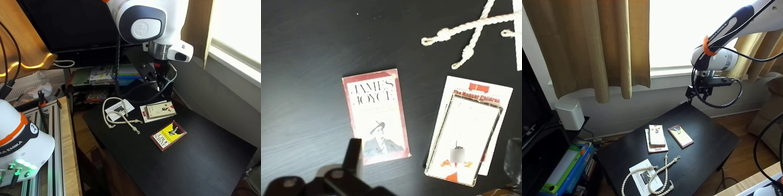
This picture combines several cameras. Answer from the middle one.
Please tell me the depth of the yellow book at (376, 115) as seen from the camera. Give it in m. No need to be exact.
Approximately 0.54 metres

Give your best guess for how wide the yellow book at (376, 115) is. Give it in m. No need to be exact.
Approximately 0.11 metres

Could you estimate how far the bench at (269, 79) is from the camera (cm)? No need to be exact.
Approximately 50 centimetres

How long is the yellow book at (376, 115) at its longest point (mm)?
Approximately 186 millimetres

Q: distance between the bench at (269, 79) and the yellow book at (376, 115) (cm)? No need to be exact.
Approximately 21 centimetres

